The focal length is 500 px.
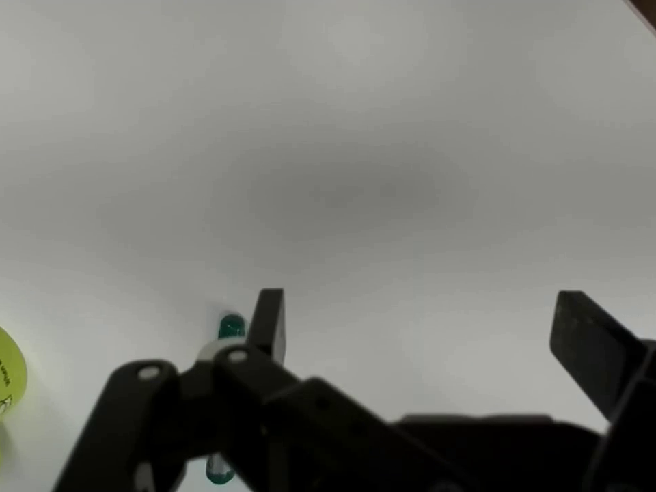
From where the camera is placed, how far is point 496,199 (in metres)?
0.281

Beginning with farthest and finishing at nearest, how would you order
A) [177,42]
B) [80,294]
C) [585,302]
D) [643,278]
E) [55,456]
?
[55,456]
[80,294]
[643,278]
[177,42]
[585,302]

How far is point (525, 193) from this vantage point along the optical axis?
27.9 centimetres

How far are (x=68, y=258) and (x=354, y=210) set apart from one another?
0.586 feet

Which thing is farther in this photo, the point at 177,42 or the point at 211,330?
the point at 211,330

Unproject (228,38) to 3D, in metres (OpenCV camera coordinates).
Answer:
(-0.052, -0.109, 0.264)

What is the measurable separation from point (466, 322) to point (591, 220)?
0.091 meters

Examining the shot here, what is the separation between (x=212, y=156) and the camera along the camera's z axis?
0.284 m

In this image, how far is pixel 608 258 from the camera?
0.941ft

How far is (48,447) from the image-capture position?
13.90 inches

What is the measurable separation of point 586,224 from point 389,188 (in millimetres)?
113

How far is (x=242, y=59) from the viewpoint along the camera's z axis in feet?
0.876

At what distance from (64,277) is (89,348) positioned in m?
0.050

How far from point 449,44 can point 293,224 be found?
0.128m

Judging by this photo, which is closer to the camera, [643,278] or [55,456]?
[643,278]

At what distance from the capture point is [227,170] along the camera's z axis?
286 mm

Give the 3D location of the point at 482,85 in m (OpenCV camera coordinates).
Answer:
(0.081, -0.084, 0.263)

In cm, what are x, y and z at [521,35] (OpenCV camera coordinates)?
(9.8, -10.6, 25.4)

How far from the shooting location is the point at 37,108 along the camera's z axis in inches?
11.10

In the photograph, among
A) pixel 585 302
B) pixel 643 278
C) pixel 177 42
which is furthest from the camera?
pixel 643 278

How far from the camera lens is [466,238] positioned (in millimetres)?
289

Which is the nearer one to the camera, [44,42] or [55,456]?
[44,42]

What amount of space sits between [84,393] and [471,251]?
270mm
